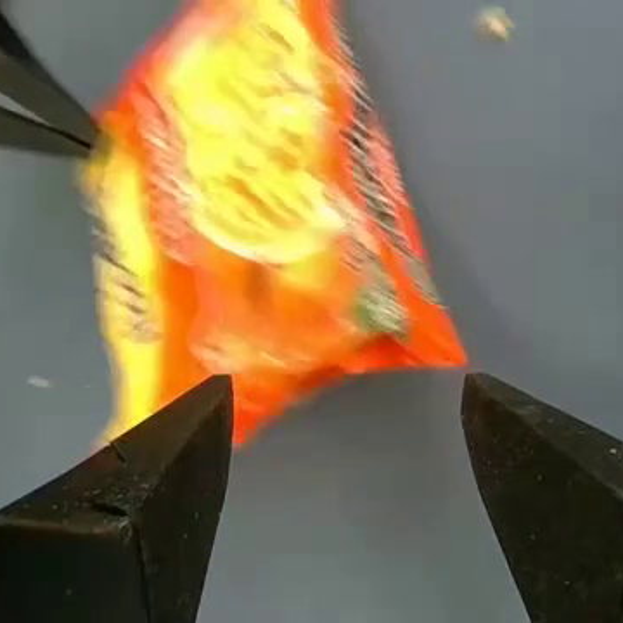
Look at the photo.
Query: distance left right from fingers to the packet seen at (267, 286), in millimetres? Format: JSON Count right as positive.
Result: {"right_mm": -21}
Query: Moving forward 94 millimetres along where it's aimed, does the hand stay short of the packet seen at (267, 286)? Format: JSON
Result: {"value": false}
